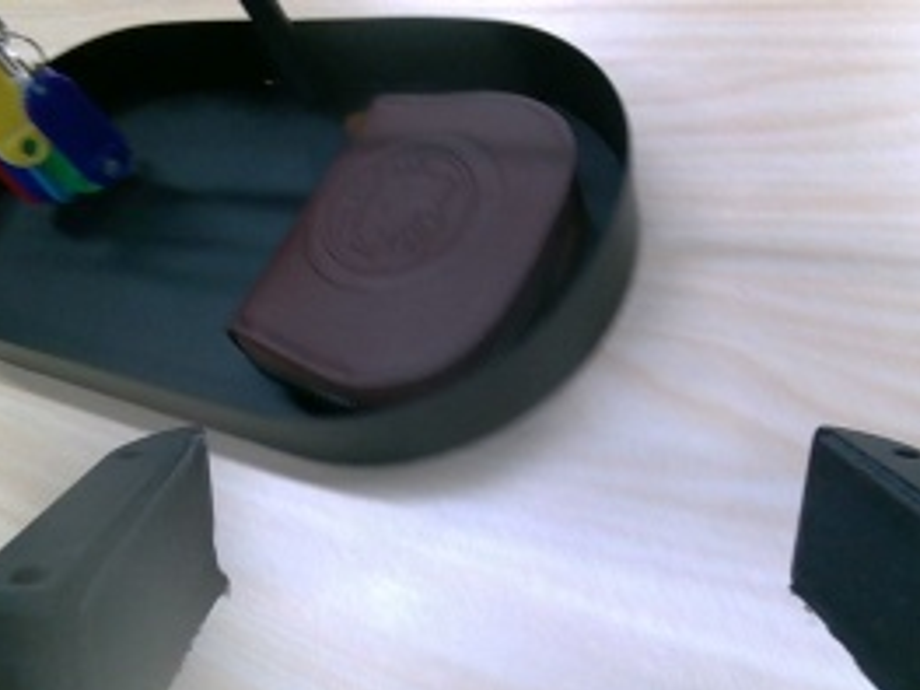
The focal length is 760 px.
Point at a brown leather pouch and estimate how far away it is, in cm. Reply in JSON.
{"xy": [428, 243], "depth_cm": 21.4}
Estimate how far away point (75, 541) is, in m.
0.072
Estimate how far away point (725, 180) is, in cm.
22.7
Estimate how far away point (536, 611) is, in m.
0.184
